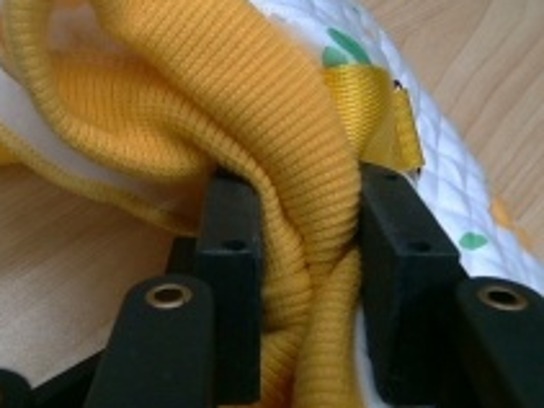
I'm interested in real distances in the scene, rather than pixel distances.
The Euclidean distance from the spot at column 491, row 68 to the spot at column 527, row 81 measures 1.7 centimetres.
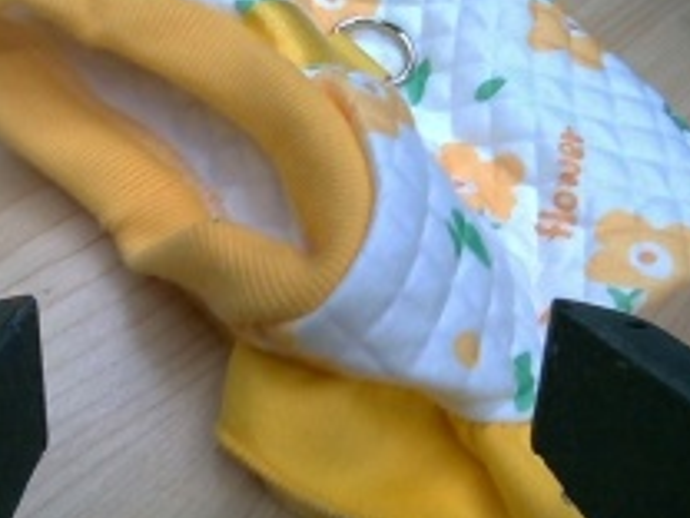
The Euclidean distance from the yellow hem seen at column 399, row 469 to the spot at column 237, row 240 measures 5.6 centimetres.
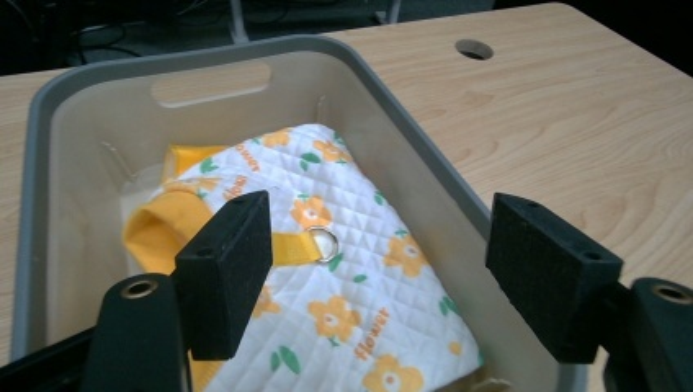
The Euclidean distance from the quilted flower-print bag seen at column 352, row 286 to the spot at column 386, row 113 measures 11.1 centimetres.
